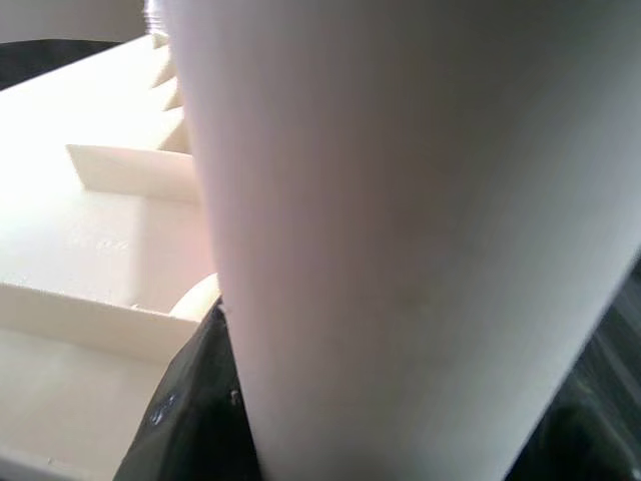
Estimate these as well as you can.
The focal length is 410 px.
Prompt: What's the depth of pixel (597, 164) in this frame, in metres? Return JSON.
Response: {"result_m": 0.04}

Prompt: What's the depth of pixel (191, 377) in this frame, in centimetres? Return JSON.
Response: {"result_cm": 6}

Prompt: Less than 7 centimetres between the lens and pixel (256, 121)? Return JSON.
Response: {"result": true}

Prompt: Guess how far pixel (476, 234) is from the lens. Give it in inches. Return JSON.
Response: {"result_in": 2}

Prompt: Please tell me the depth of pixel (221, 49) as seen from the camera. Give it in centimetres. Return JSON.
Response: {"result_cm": 4}

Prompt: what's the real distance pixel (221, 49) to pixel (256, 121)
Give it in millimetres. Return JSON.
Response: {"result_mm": 8}

